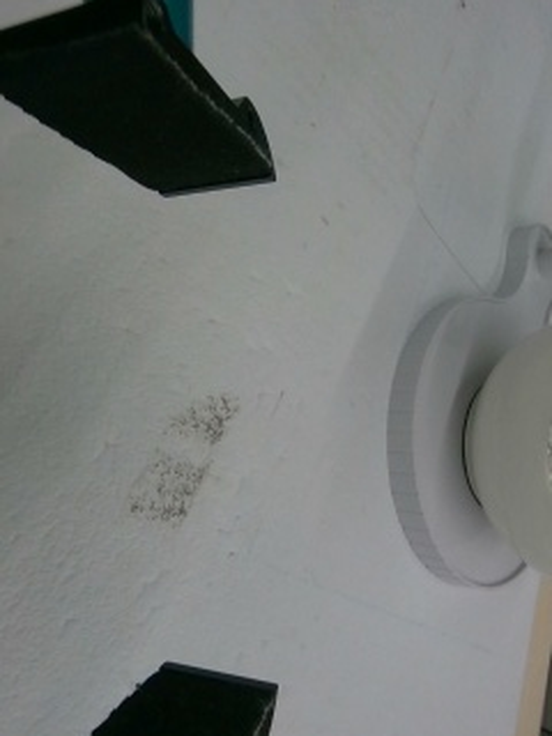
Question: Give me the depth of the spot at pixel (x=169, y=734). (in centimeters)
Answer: 8.0

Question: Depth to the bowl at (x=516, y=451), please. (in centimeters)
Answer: 22.1

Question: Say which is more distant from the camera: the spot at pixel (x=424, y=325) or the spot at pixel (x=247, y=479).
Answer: spot at pixel (x=424, y=325)

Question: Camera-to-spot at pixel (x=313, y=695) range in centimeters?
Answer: 20.8

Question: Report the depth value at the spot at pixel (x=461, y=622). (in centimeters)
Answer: 28.2

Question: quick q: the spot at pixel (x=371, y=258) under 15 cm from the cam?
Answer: no

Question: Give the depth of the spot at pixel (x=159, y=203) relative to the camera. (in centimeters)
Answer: 17.8

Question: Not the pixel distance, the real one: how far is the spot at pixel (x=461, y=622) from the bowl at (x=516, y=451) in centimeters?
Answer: 12.4

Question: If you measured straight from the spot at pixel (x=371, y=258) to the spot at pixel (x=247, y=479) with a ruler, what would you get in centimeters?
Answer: 12.9

